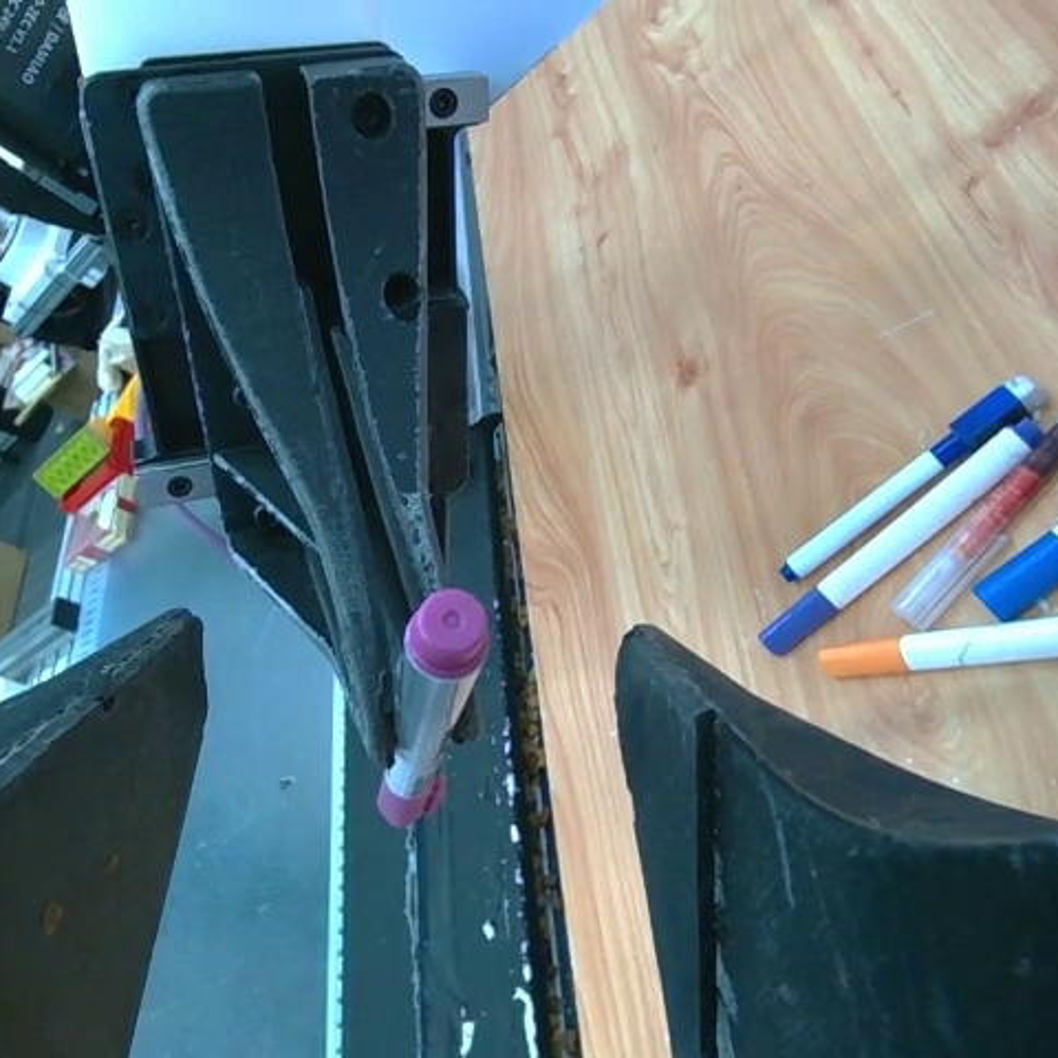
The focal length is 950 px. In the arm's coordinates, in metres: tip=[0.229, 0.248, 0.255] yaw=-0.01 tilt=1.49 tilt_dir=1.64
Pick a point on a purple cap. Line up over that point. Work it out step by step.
Purple cap: pixel (446, 633)
Spot straight below the gripper: (937, 889)
Offset right in the picture ≈ 0.024 m, ignoring height (the point only appears left of the landing spot because of the viewpoint)
Offset up in the picture ≈ -0.014 m, ignoring height (the point only appears above the landing spot because of the viewpoint)
Picture right, in the arm's axes = (cos(yaw), sin(yaw)) = (cos(-0.01), sin(-0.01)) = (1.000, -0.010)
Picture up, in the arm's axes = (-sin(yaw), cos(yaw)) = (0.010, 1.000)
Move = offset right × picture right + offset up × picture up = 0.024 × (1.000, -0.010) + (-0.014) × (0.010, 1.000) = (0.024, -0.014) m
Goal = tip + move = (0.229, 0.248) + (0.024, -0.014) = (0.253, 0.234) m
Distance to move = √(0.024² + (-0.014)²) = 0.028 m
Lined up before moving (within 0.02 m)? 0.028 ≥ 0.02, so no
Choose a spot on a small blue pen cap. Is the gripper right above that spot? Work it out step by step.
Small blue pen cap: pixel (1043, 567)
Spot straight below the gripper: (937, 889)
Offset right in the picture ≈ 0.062 m
Offset up in the picture ≈ 0.088 m
Picture right, in the arm's axes = (cos(yaw), sin(yaw)) = (cos(-0.01), sin(-0.01)) = (1.000, -0.010)
Picture up, in the arm's axes = (-sin(yaw), cos(yaw)) = (0.010, 1.000)
Move = offset right × picture right + offset up × picture up = 0.062 × (1.000, -0.010) + 0.088 × (0.010, 1.000) = (0.063, 0.087) m
Goal = tip + move = (0.229, 0.248) + (0.063, 0.087) = (0.292, 0.335) m
Distance to move = √(0.063² + 0.087²) = 0.107 m
Lined up (within 0.02 m)? 0.107 ≥ 0.02, so no
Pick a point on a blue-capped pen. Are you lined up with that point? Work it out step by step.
Blue-capped pen: pixel (1017, 397)
Spot straight below the gripper: (937, 889)
Offset right in the picture ≈ 0.073 m
Offset up in the picture ≈ 0.152 m
Picture right, in the arm's axes = (cos(yaw), sin(yaw)) = (cos(-0.01), sin(-0.01)) = (1.000, -0.010)
Picture up, in the arm's axes = (-sin(yaw), cos(yaw)) = (0.010, 1.000)
Move = offset right × picture right + offset up × picture up = 0.073 × (1.000, -0.010) + 0.152 × (0.010, 1.000) = (0.075, 0.151) m
Goal = tip + move = (0.229, 0.248) + (0.075, 0.151) = (0.304, 0.399) m
Distance to move = √(0.075² + 0.151²) = 0.169 m
Lined up (within 0.02 m)? 0.169 ≥ 0.02, so no
